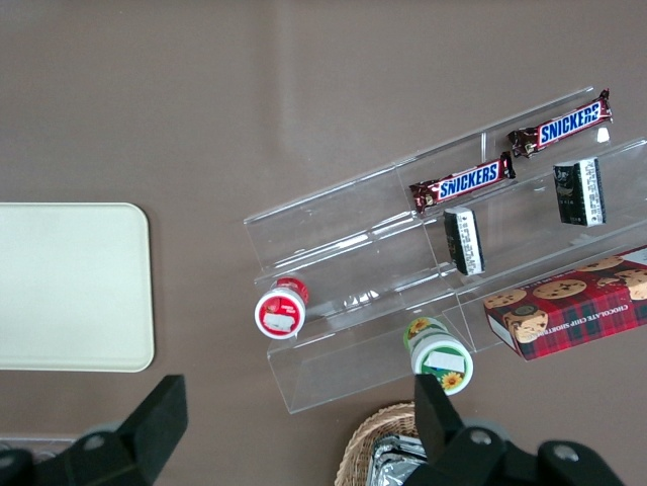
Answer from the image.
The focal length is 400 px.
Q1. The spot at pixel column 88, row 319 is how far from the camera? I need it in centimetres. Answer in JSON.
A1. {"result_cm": 61.2}

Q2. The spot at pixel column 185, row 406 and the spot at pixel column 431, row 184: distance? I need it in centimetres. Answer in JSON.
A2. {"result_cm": 40.0}

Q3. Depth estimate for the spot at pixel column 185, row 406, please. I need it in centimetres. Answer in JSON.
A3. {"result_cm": 14.4}

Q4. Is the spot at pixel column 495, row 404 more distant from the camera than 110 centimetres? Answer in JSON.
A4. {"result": false}

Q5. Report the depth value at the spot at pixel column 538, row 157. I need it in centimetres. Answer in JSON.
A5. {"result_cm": 54.7}

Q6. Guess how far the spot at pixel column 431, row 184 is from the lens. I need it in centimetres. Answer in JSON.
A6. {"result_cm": 48.1}

